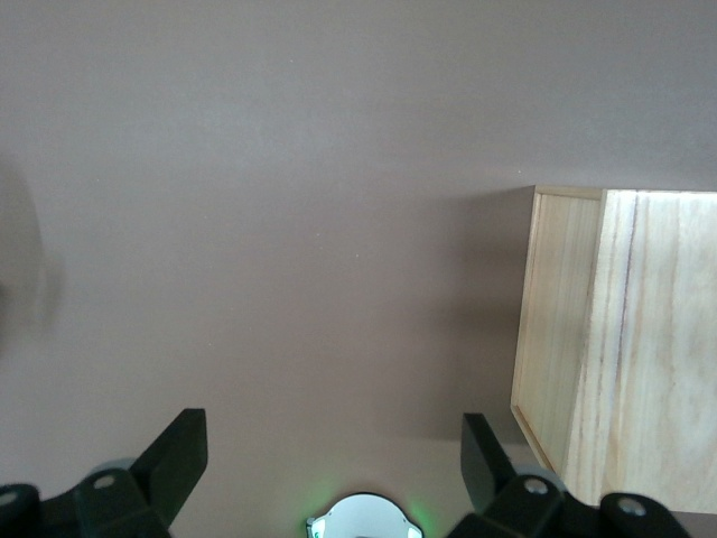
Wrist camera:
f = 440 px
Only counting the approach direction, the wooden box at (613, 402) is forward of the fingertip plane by 10.9 inches.
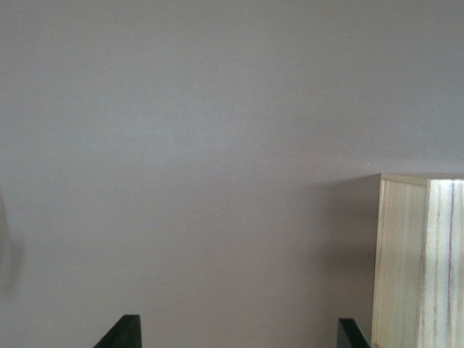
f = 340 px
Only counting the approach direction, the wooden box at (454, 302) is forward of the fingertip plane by 10.4 inches.
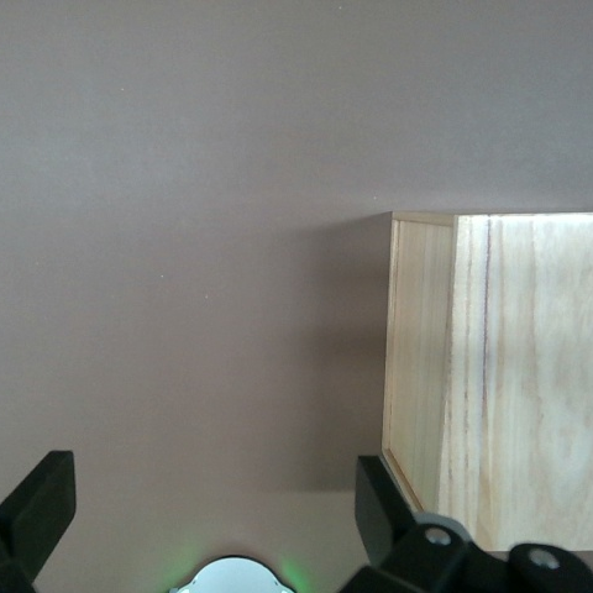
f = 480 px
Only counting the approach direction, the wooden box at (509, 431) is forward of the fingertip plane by 11.5 inches.
